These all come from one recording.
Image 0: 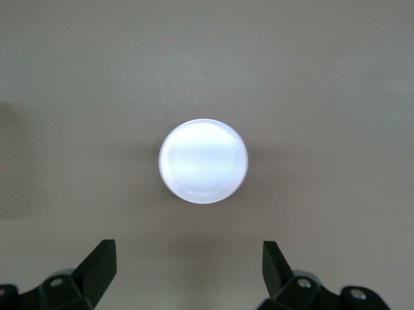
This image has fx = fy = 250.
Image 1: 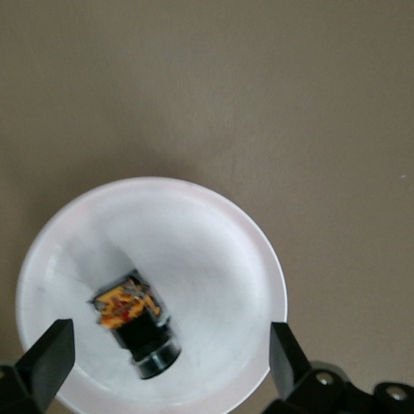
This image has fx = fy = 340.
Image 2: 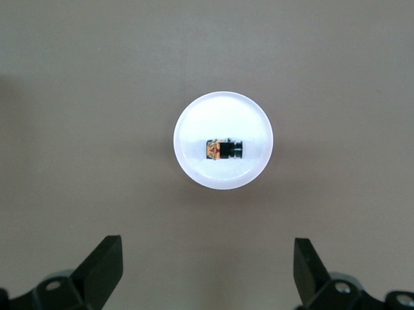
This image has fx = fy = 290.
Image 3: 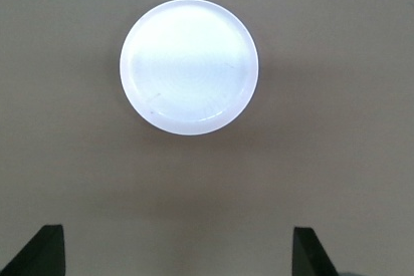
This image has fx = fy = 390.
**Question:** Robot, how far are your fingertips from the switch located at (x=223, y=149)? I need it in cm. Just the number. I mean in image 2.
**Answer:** 37.1

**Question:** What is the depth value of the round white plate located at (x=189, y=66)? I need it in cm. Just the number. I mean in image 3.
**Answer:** 52.6

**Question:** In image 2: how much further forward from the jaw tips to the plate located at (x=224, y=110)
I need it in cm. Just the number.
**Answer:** 39.0

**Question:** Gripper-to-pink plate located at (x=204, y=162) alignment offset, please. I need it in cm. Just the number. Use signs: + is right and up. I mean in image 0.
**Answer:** (0.4, 0.2)

